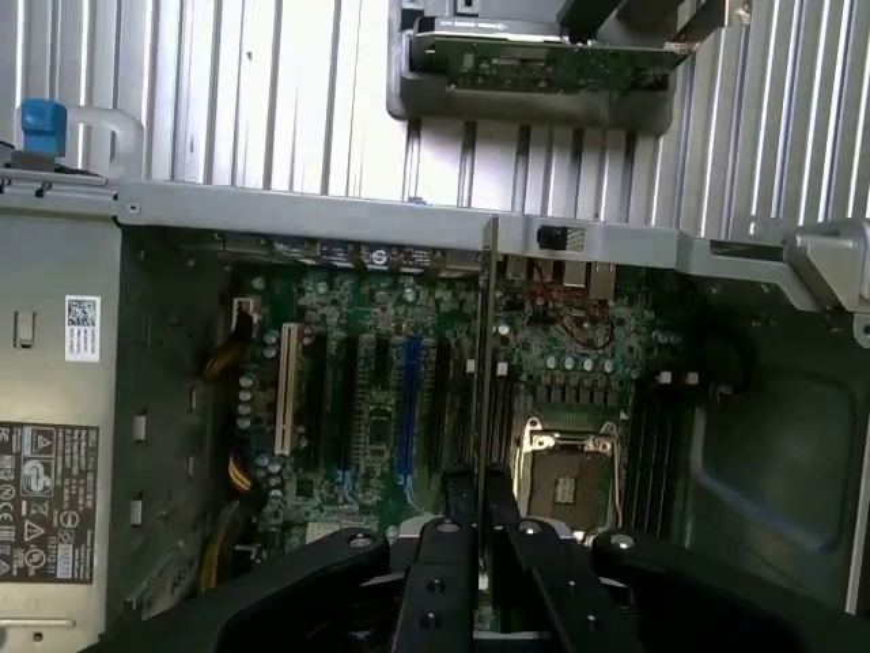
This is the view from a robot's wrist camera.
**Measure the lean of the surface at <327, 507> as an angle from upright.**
89°

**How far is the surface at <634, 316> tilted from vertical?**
89°

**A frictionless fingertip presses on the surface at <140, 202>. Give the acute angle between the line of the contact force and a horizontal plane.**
87°

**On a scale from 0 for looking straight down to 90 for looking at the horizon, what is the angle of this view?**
6°

